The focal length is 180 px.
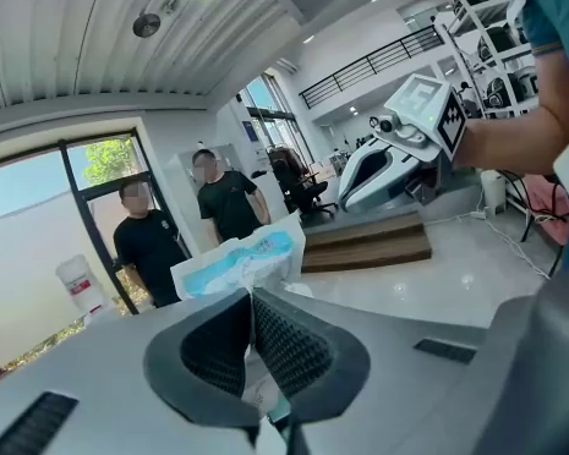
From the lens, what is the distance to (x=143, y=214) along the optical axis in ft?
3.536

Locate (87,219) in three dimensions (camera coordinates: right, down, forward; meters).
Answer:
(-2.122, -0.005, 1.337)

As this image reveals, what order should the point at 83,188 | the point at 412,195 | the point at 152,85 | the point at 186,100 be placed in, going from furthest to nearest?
the point at 186,100, the point at 152,85, the point at 83,188, the point at 412,195

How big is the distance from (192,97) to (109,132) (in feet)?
4.860

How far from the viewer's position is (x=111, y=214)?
1.623 m

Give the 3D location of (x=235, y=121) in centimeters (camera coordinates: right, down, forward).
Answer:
(-96.5, -220.0, 334.5)

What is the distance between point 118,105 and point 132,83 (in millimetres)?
351

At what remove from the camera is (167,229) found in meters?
1.213

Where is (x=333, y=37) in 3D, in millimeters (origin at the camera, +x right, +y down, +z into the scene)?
(2536, -7883, 5501)

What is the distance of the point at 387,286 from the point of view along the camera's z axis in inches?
67.74

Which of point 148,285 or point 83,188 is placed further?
point 83,188

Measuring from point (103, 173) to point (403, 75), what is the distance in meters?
9.851

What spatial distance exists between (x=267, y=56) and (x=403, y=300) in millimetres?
3138

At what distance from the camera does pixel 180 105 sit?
2.144 metres

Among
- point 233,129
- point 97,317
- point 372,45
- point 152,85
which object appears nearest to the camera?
point 97,317

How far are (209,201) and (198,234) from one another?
73.9 centimetres

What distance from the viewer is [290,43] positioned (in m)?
1.696

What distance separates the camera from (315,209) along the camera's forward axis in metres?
3.665

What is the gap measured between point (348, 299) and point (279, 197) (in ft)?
6.252

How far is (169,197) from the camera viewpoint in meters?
2.048

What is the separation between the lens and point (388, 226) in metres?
2.262

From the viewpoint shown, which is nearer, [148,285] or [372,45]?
[148,285]

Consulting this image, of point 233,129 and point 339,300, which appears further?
point 233,129
